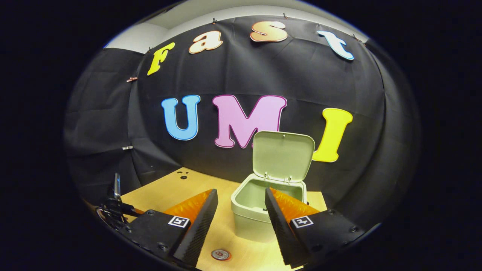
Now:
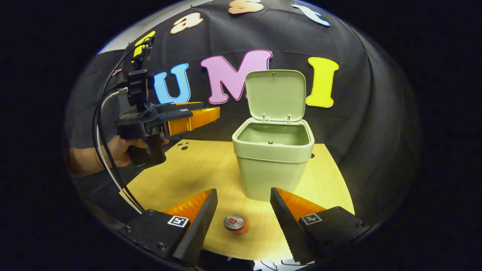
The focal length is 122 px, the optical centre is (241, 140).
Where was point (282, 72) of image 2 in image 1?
[292, 135]
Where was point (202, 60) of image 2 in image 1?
[214, 96]
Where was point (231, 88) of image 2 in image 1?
[238, 135]
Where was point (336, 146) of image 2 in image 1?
[332, 194]
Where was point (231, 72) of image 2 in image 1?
[242, 118]
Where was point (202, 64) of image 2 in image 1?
[213, 101]
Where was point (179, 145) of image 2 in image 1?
[179, 172]
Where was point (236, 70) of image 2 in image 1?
[247, 116]
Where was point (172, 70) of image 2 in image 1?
[184, 100]
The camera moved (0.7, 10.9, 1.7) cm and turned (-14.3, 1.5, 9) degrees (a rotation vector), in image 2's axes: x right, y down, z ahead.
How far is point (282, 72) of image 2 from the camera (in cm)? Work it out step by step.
Same point in image 1: (292, 135)
Lens distortion: too large to triangulate
Depth by eye ≈ 29.0 cm
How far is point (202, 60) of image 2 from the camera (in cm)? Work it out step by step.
Same point in image 1: (214, 96)
Lens distortion: too large to triangulate
Depth by eye ≈ 45.6 cm
